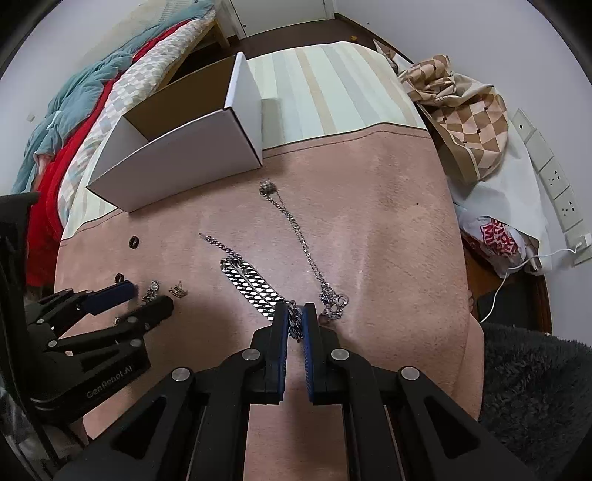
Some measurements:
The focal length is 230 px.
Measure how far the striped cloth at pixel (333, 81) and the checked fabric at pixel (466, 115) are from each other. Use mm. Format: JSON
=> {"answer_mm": 497}
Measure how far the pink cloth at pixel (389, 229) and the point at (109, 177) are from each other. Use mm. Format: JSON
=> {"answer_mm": 247}
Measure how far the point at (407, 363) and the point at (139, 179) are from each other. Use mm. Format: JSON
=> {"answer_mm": 263}
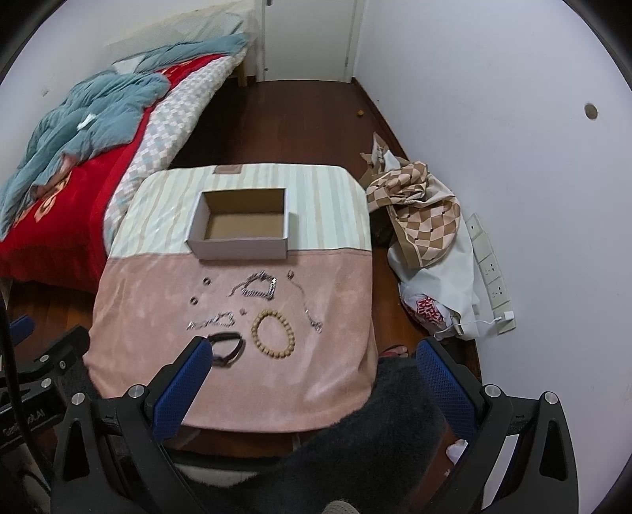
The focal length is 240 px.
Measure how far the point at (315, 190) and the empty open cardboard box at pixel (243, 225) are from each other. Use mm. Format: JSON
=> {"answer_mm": 184}
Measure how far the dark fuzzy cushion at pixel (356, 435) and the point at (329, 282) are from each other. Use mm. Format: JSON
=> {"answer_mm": 264}
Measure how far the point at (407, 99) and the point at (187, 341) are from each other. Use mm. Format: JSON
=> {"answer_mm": 1516}
